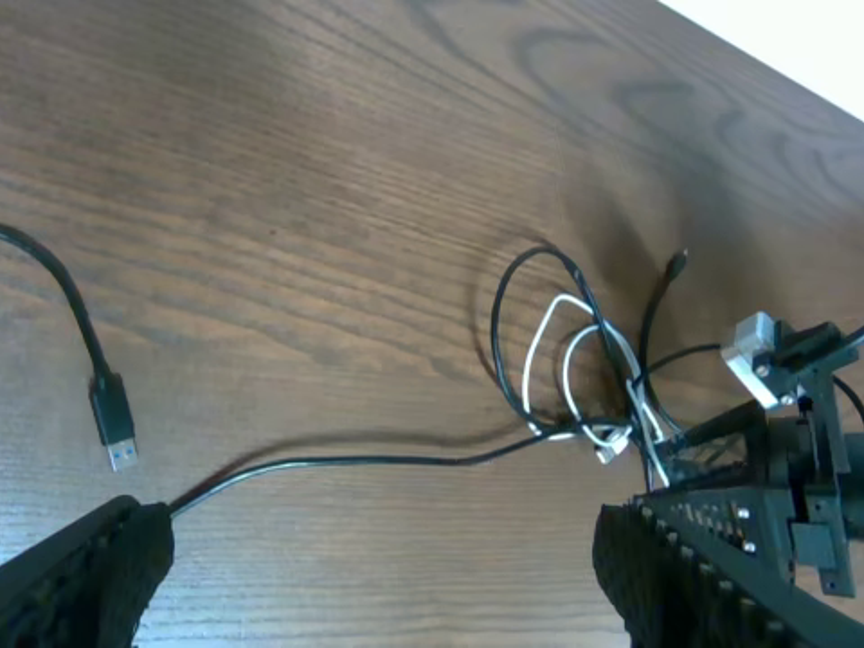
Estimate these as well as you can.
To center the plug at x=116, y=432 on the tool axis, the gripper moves 13.0 centimetres left and 9.9 centimetres down.
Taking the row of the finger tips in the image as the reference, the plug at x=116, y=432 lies above it.
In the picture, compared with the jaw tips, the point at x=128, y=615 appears lower.
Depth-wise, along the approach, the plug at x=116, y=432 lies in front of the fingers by 16.0 centimetres.
